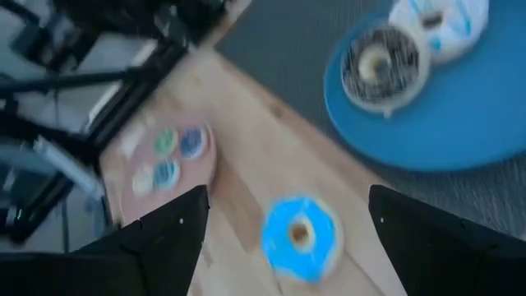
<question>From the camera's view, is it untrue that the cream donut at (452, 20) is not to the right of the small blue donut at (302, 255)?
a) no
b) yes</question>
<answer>b)</answer>
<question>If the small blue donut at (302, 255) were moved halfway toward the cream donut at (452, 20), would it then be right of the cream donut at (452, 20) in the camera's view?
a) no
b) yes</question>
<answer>a)</answer>
